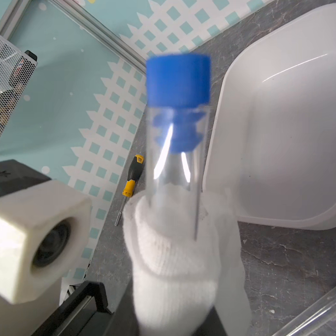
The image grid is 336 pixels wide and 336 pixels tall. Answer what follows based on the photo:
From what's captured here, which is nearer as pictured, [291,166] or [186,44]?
[291,166]

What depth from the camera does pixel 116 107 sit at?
75.2cm

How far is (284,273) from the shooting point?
0.246 meters

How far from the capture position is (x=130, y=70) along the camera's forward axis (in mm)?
784

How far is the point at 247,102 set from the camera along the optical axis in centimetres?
35.9

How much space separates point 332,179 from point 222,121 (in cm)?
15.2

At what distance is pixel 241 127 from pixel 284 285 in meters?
0.210

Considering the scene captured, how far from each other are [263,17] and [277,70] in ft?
0.556

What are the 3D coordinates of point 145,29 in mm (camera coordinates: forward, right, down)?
(663, -71, -397)

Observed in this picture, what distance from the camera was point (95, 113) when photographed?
705 millimetres

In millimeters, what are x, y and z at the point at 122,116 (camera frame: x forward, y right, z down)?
(766, -161, -173)

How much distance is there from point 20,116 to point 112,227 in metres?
0.380

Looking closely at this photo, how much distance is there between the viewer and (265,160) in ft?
1.023

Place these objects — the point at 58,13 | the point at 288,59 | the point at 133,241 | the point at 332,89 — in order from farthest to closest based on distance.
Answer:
the point at 58,13, the point at 288,59, the point at 332,89, the point at 133,241

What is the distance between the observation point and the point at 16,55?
457 mm

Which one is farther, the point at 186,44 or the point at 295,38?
the point at 186,44

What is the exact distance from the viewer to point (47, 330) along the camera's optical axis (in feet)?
0.360
